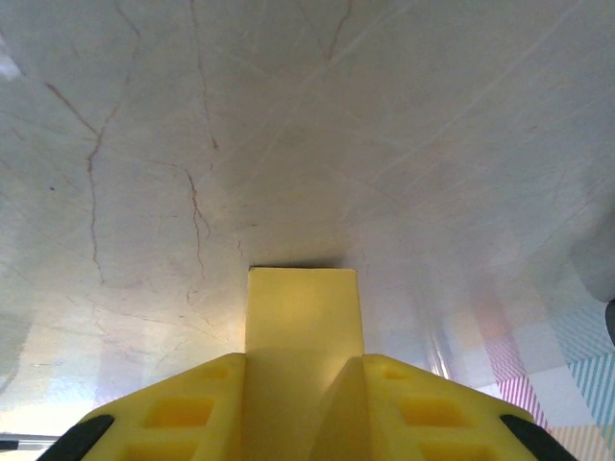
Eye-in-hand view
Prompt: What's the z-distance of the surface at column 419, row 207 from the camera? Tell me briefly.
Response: 8.8 cm or so.

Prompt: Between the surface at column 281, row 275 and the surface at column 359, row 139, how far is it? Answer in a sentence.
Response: I get 4.8 cm.

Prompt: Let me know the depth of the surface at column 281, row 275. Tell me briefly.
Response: 10.1 cm from the camera.

